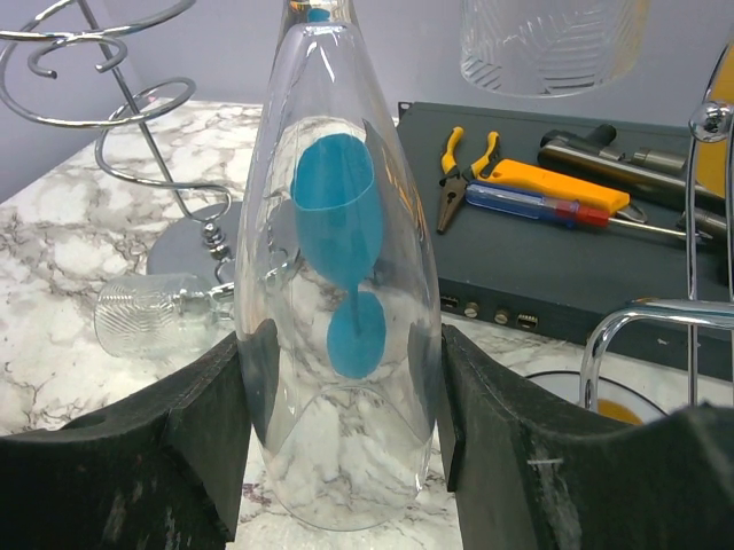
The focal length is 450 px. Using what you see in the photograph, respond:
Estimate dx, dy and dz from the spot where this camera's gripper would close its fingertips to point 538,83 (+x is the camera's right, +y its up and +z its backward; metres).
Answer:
(0.068, 0.092, -0.016)

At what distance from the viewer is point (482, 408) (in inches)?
3.73

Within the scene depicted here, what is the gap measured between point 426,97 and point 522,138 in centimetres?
17.4

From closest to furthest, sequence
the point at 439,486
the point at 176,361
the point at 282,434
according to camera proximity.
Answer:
the point at 282,434
the point at 439,486
the point at 176,361

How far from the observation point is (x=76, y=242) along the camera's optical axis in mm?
510

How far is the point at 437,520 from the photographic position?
27.7 cm

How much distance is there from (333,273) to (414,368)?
0.031 metres

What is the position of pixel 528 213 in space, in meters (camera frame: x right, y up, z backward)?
(0.137, 0.056, -0.390)

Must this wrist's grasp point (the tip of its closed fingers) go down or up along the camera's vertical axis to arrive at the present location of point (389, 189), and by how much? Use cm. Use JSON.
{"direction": "up", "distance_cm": 3.7}

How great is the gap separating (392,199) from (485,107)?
54.5cm

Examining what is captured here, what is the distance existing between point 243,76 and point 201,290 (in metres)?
0.475

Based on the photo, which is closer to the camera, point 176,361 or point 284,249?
point 284,249

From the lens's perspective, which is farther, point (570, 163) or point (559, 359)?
point (570, 163)

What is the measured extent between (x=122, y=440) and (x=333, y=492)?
2.59 inches

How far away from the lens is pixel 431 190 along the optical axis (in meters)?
0.434

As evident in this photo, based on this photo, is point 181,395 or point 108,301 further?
point 108,301

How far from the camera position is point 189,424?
88 millimetres

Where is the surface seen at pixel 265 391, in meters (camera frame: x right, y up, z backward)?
(-0.025, -0.026, -0.105)

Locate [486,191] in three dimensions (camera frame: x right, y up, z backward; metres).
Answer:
(0.104, 0.077, -0.400)

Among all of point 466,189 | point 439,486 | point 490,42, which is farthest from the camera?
point 466,189

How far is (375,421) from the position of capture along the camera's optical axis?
0.105 m

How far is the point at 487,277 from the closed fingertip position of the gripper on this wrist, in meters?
0.228

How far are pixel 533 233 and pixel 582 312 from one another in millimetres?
85

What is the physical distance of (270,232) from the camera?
0.293 feet

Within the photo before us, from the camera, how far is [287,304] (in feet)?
0.303

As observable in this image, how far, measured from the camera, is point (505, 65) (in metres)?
0.168

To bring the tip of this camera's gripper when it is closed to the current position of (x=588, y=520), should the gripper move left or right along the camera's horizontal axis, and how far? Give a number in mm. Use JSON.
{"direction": "right", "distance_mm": 33}
